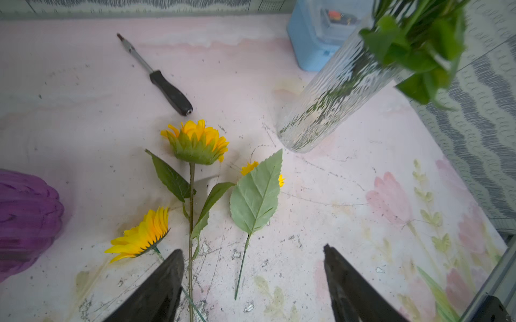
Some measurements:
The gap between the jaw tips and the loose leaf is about 153 mm.
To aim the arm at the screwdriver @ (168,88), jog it 138 mm left and 48 mm up.
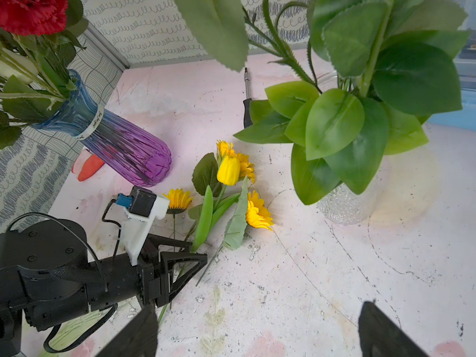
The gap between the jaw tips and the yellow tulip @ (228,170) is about 293 mm.
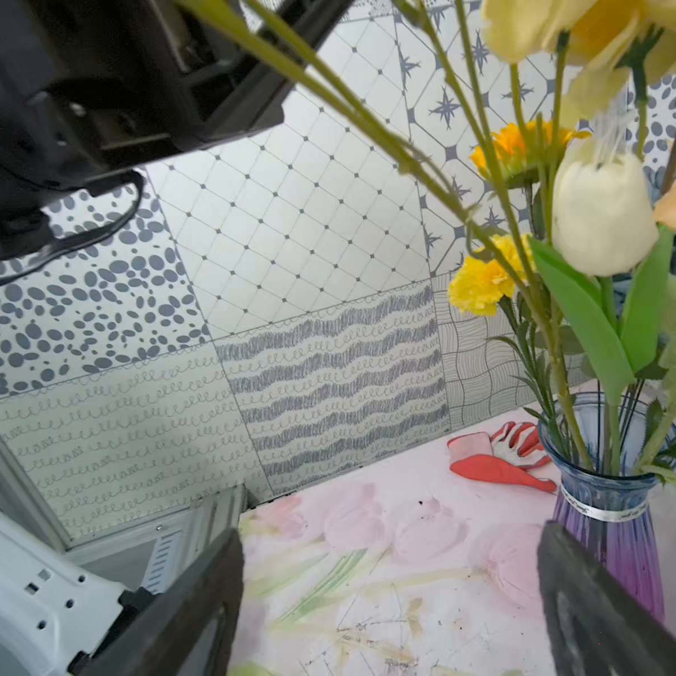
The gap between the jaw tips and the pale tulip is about 136 mm.
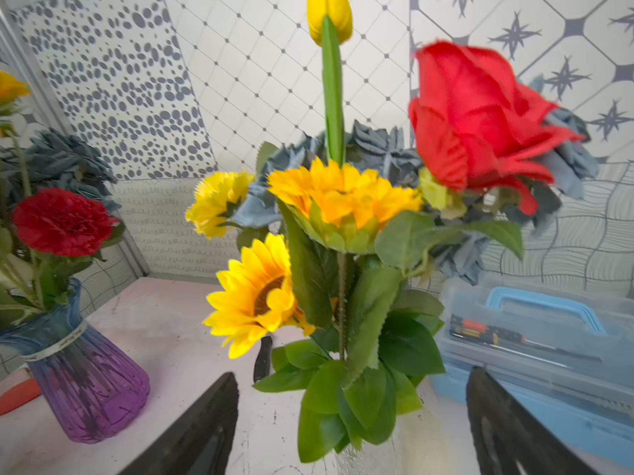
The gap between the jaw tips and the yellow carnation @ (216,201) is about 201 mm.
